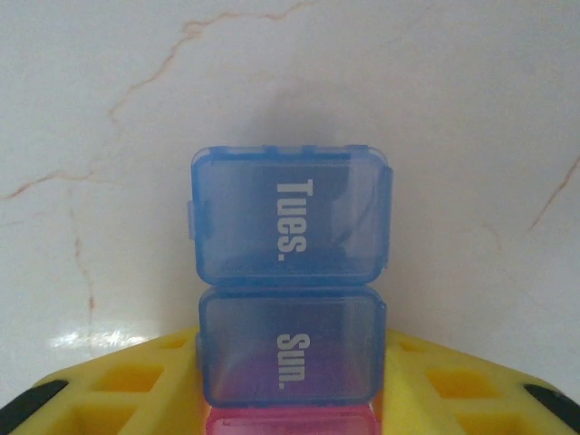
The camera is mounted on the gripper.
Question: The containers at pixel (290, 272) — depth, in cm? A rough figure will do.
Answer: ~8 cm

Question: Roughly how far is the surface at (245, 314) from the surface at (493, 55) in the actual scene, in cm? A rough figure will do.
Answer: ~9 cm

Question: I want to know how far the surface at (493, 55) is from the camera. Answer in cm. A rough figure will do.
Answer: ~9 cm

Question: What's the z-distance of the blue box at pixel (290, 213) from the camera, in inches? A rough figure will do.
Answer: ~3 in

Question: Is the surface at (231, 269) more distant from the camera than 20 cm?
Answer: No

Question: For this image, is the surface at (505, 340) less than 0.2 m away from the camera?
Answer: Yes

